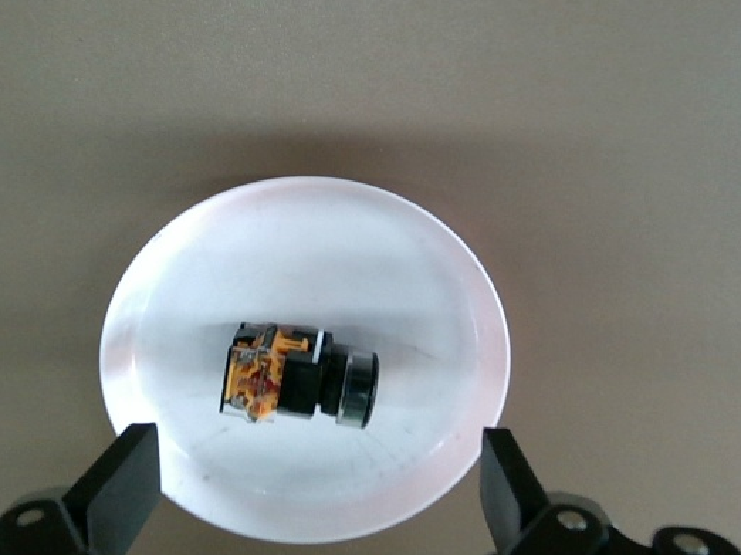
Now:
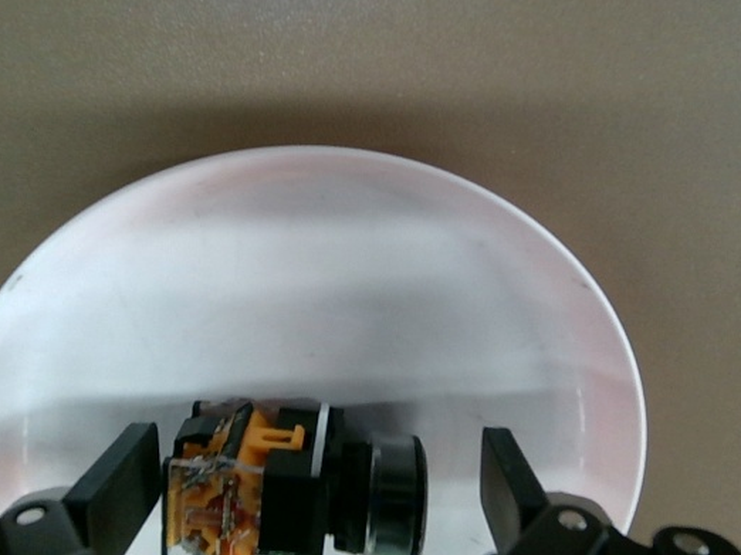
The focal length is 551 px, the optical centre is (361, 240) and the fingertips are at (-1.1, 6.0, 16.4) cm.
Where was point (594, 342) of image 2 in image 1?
[483, 305]
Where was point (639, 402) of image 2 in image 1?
[506, 341]
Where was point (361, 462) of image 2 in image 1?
[340, 362]
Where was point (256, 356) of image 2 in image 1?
[282, 297]
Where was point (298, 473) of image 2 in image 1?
[305, 360]
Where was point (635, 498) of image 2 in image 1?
[503, 398]
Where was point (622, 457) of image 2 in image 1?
[497, 374]
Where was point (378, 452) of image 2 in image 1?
[350, 360]
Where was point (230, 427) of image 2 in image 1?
[265, 336]
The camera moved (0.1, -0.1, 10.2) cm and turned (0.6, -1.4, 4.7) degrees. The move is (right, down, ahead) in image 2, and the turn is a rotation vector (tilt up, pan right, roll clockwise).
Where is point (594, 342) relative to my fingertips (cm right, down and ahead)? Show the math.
In image 1: (483, 305)
Lens distortion: small
Without the rotation = (483, 305) rotated by (-0.6, 1.4, -4.7) degrees = (503, 300)
Disparity in x = 503 - 594 = -91 px
Pixels from centre = 503 - 361 = 142 px
Depth = (focal length * move right - pixels from centre * move ahead) / disparity = (551 * 0.1 - 142 * 10.2) / (-91) = (55.1 - 1448.4) / (-91) = -1393.3 / (-91) = 15.3 cm
Right of the camera = (x - centre x) * depth / focal length = (594 - 361) * 15.3 / 551 = 6.5 cm
Down from the camera = (y - centre y) * depth / focal length = (342 - 240) * 15.3 / 551 = 2.8 cm
From the fingertips = (right, down, depth) - fingertips = (6.5, 2.8, 15.3) - (-1.1, 6.0, 16.4) = (7.6, -3.2, -1.1) cm
Between the fingers? no
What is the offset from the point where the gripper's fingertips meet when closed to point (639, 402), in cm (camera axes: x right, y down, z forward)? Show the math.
In image 1: (506, 341)
Lens distortion: small
Without the rotation = (506, 341) rotated by (-0.6, 1.4, -4.7) degrees = (529, 335)
Disparity in x = 529 - 639 = -110 px
Pixels from centre = 529 - 361 = 168 px
Depth = (focal length * move right - pixels from centre * move ahead) / disparity = (551 * 0.1 - 168 * 10.2) / (-110) = (55.1 - 1713.6) / (-110) = -1658.5 / (-110) = 15.1 cm
Right of the camera = (x - centre x) * depth / focal length = (639 - 361) * 15.1 / 551 = 7.6 cm
Down from the camera = (y - centre y) * depth / focal length = (402 - 240) * 15.1 / 551 = 4.4 cm
From the fingertips = (right, down, depth) - fingertips = (7.6, 4.4, 15.1) - (-1.1, 6.0, 16.4) = (8.7, -1.6, -1.3) cm
Between the fingers? no
